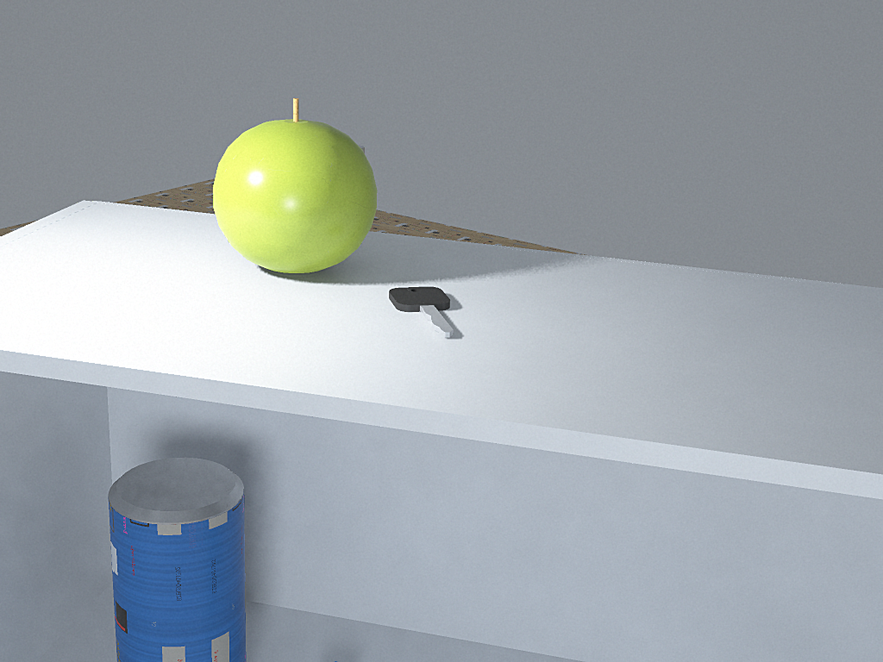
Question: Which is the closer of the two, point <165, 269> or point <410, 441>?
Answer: point <165, 269>

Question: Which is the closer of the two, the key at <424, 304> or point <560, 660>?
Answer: key at <424, 304>

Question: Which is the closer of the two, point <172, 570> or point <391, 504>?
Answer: point <172, 570>

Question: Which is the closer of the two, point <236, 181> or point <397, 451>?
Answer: point <236, 181>

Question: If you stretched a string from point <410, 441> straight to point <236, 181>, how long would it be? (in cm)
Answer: 20.0

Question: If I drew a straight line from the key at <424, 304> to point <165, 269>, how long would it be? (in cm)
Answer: 12.8

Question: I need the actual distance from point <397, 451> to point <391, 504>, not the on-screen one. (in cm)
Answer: 3.4

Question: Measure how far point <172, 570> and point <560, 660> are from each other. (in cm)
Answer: 23.2

